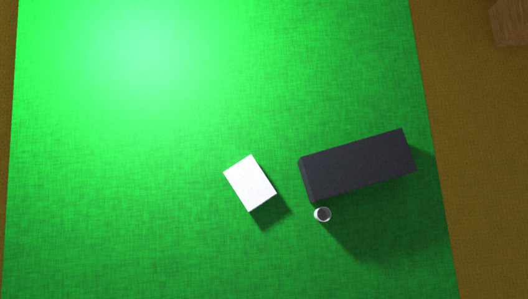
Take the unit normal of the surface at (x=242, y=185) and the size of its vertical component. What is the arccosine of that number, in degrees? 0
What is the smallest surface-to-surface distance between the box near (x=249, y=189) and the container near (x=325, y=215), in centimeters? 9.1
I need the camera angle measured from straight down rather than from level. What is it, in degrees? 11
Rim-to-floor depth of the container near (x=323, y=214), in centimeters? 4.7
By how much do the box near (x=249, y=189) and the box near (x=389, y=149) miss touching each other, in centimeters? 6.5
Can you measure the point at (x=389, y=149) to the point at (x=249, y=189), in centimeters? 30.3
